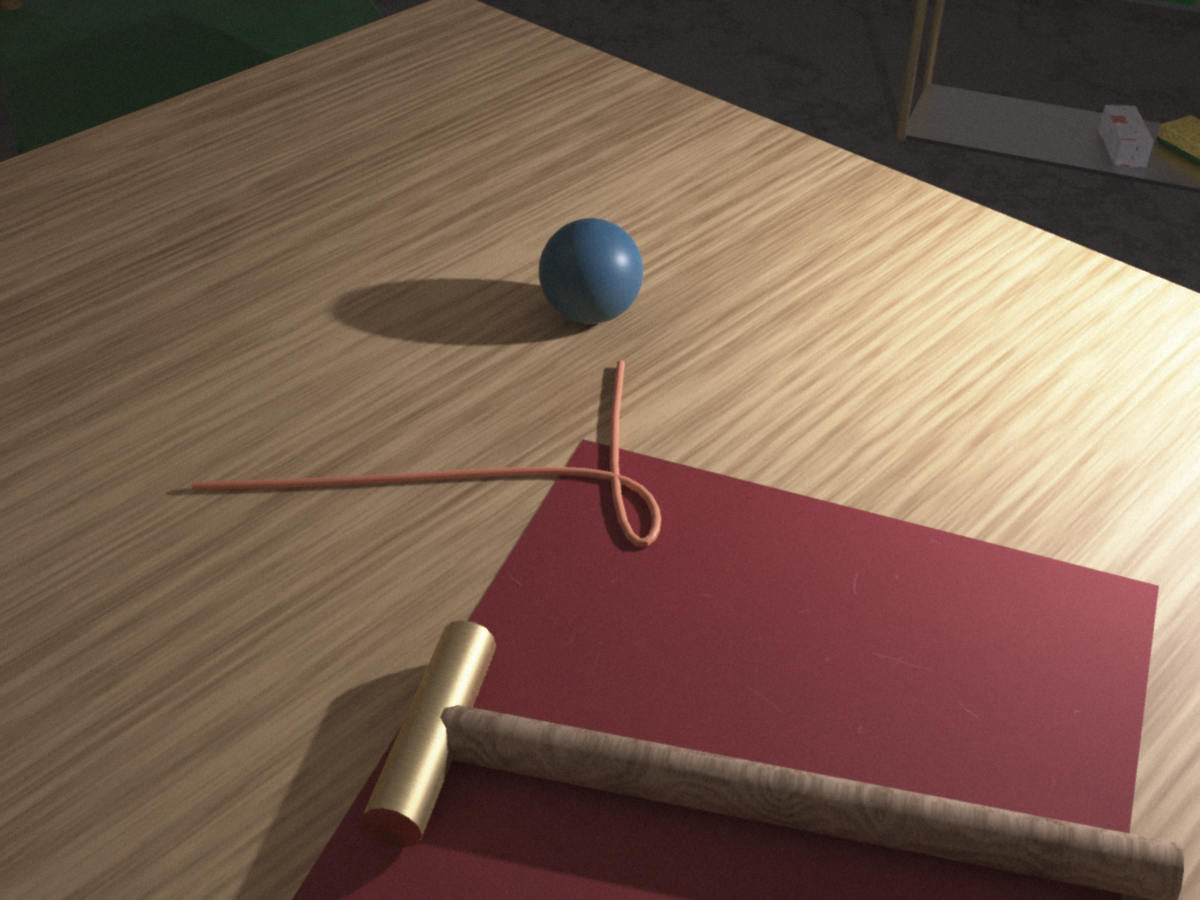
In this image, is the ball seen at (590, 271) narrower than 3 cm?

nope

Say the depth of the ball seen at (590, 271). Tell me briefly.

Maybe 86.2 cm.

